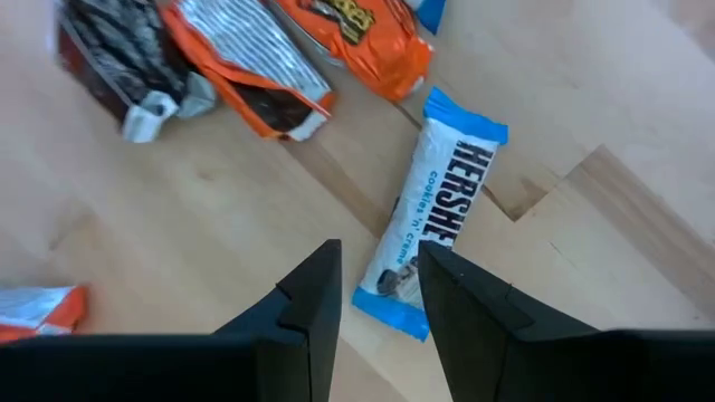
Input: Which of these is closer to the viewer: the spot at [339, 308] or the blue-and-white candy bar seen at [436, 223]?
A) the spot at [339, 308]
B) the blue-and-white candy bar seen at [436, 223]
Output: A
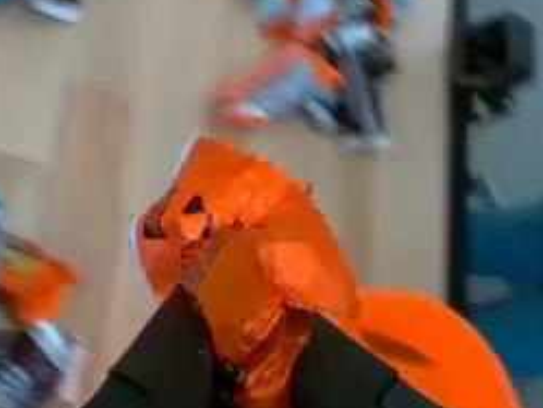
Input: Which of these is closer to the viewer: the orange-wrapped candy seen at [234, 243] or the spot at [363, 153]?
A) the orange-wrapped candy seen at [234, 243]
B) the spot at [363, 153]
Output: A
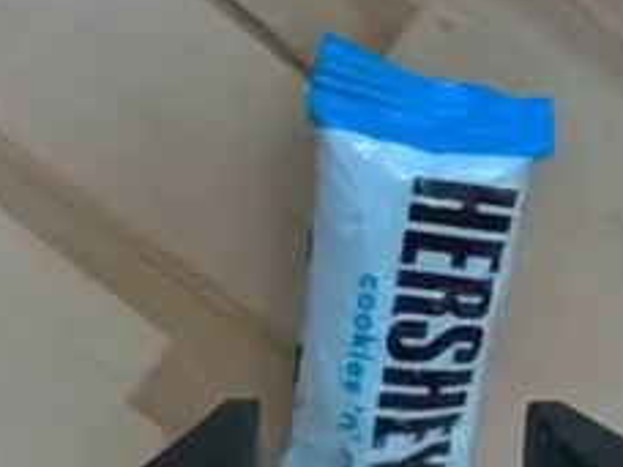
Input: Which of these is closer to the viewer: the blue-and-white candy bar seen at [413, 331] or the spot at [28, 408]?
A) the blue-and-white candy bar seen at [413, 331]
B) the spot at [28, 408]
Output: A
